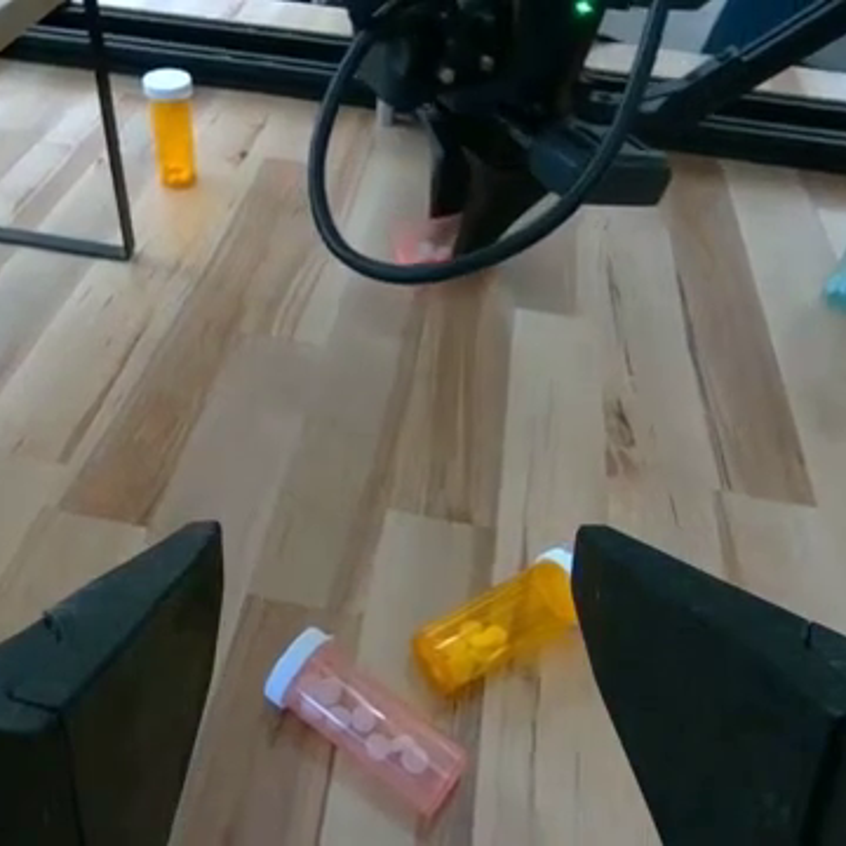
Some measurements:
Input: Tell me the gap between the fingertips and the orange bottle at (x=518, y=614). Use a full sentence.
Output: Right now, the orange bottle at (x=518, y=614) is 17.0 cm from the gripper tips.
Input: Under 10 cm from my fingertips to the pink bottle at (x=320, y=685)?
Output: no
